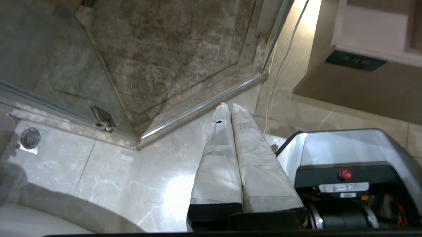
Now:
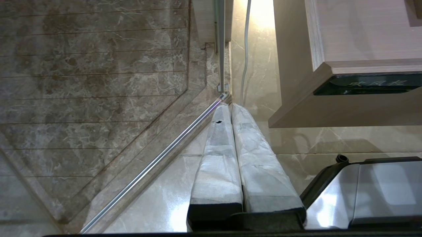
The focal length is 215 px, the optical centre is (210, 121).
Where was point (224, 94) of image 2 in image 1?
[264, 71]
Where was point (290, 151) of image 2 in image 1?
[300, 125]
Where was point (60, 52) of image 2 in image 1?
[153, 12]
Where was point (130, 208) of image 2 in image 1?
[177, 131]
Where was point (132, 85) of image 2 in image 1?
[199, 49]
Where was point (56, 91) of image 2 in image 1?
[144, 39]
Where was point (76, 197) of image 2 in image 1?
[142, 113]
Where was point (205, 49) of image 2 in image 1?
[258, 37]
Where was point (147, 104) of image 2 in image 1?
[207, 65]
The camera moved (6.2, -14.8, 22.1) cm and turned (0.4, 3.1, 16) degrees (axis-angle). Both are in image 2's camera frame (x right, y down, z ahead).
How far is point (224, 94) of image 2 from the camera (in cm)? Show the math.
Same point in image 1: (264, 71)
Lens distortion: small
Corrected for the turn = (264, 71) rotated by (-0.4, -3.1, -16) degrees = (236, 62)
Parallax in y = 62 - 94 = -32 px
Pixels from centre = 62 - 121 = -59 px
Depth = (focal length × move down - pixels from centre × move ahead) / parallax = (215 × (-14.8) - (-59) × 22.1) / (-32) = (-3182 - (-1303.9)) / (-32) = -1878.1 / (-32) = 58.7 cm
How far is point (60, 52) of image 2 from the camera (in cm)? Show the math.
Same point in image 1: (153, 12)
Lens distortion: small
Corrected for the turn = (153, 12) rotated by (-0.4, -3.1, -16) degrees = (112, 34)
Parallax in x = 112 - 60 = 52 px
Pixels from centre = 112 - 210 = -98 px
Depth = (focal length × move right - pixels from centre × move ahead) / parallax = (215 × 6.2 - (-98) × 22.1) / 52 = (1333 - (-2165.8)) / 52 = 3498.8 / 52 = 67.3 cm
